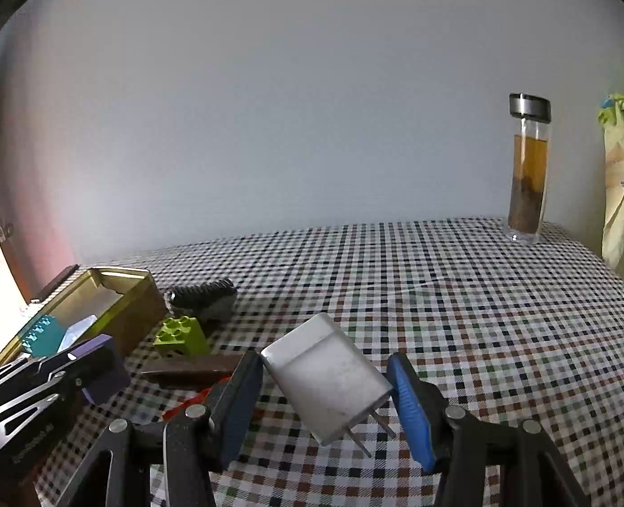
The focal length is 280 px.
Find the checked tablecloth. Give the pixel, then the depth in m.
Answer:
[476, 314], 0.203 m

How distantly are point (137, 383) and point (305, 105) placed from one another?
38.6 centimetres

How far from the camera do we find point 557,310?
17.9 centimetres

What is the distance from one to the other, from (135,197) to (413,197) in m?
0.492

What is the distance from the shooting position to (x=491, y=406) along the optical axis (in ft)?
0.408

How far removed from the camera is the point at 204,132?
14.88 inches

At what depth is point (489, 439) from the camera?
0.174 feet

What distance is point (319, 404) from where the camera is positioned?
0.086 m

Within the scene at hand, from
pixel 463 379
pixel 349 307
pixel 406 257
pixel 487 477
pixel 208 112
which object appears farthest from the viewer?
pixel 208 112

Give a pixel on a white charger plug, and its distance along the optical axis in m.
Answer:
(329, 381), 0.091 m

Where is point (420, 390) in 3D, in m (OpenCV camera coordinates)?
(0.035, 0.043, 0.075)

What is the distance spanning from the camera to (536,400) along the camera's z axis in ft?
0.377

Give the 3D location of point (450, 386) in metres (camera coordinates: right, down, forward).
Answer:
(0.090, 0.085, 0.147)

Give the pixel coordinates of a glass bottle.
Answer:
(529, 169)

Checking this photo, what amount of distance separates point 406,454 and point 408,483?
0.018 meters

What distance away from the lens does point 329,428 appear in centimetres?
8.0

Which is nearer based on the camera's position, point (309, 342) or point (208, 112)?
point (309, 342)

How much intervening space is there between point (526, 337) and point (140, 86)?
605 millimetres

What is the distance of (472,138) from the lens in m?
0.333

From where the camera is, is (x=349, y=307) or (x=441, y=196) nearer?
(x=349, y=307)
